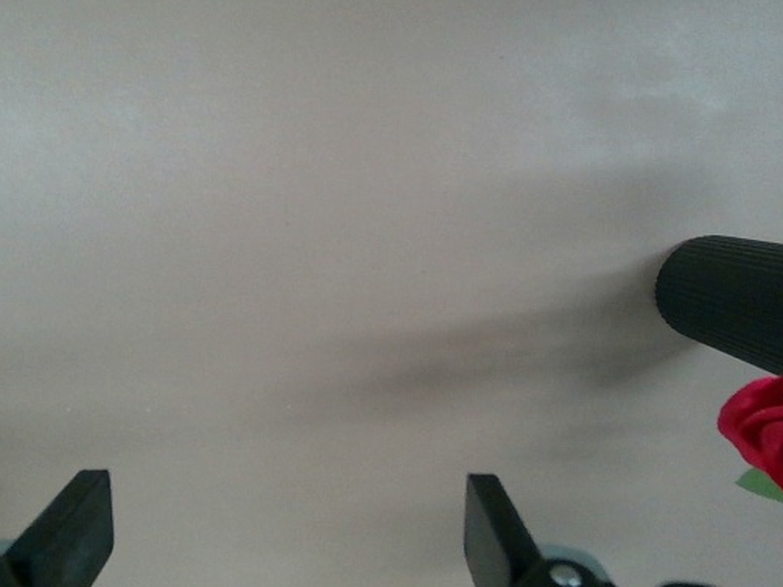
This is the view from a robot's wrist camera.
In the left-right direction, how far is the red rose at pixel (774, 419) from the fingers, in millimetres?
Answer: 175 mm to the right.
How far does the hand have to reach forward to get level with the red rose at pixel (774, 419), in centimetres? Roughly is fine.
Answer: About 6 cm.
